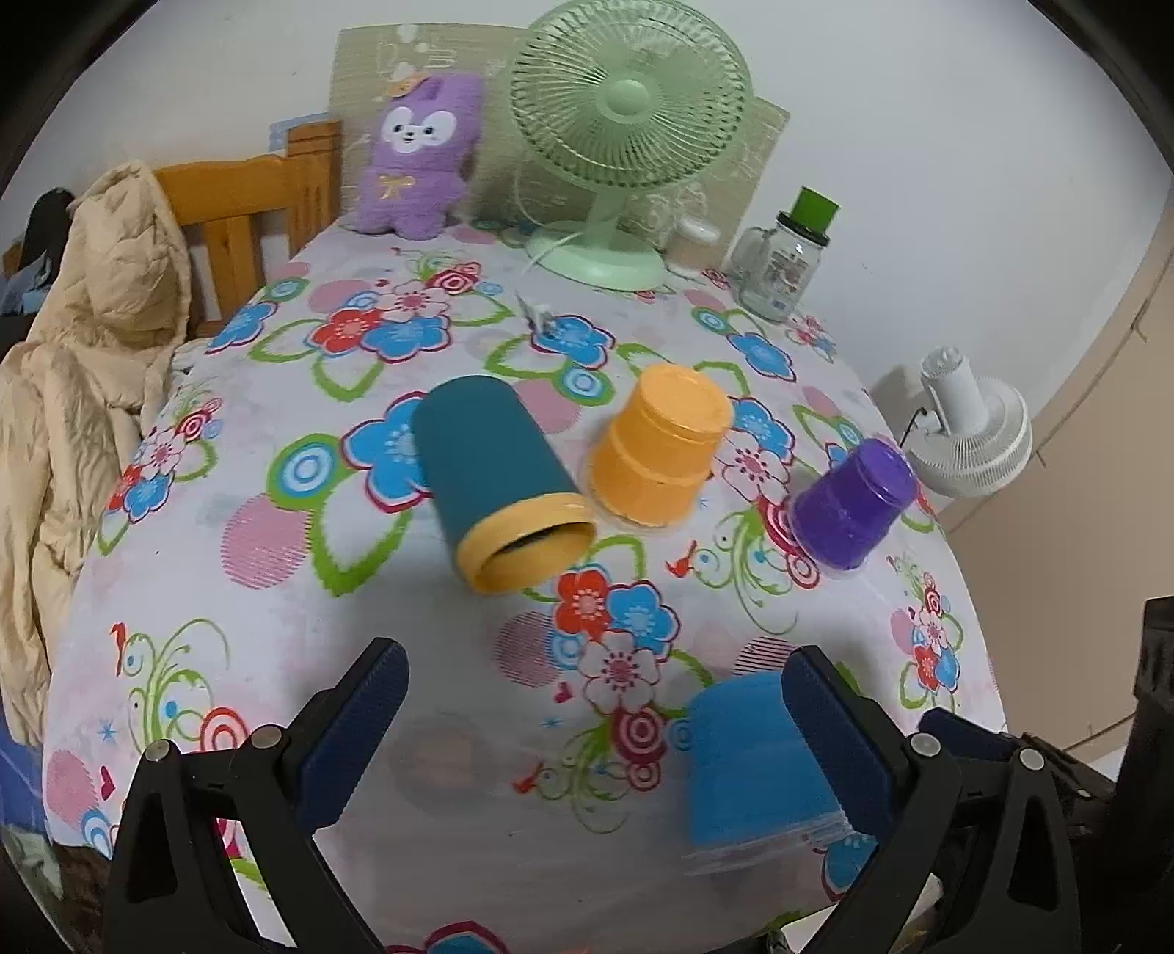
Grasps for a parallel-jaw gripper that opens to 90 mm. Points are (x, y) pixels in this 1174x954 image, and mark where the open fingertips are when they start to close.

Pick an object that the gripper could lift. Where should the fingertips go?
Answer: [[600, 406], [727, 473]]

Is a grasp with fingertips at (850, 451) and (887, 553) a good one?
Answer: Yes

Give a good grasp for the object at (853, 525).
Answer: [[825, 456], [898, 542]]

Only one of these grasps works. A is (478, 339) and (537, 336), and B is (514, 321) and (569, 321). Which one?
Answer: B

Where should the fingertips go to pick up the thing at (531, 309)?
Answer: [[504, 316], [570, 314]]

